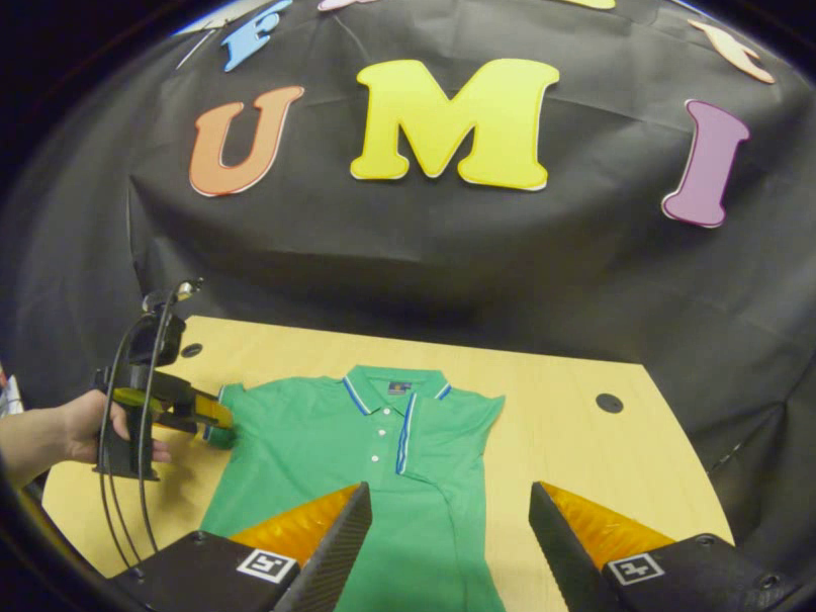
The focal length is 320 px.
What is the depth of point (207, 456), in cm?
32.9
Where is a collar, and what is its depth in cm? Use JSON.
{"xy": [428, 380], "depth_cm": 54.1}
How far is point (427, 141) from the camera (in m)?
0.433
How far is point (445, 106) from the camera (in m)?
0.386
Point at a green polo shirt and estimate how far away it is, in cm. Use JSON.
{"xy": [383, 426], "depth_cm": 44.4}
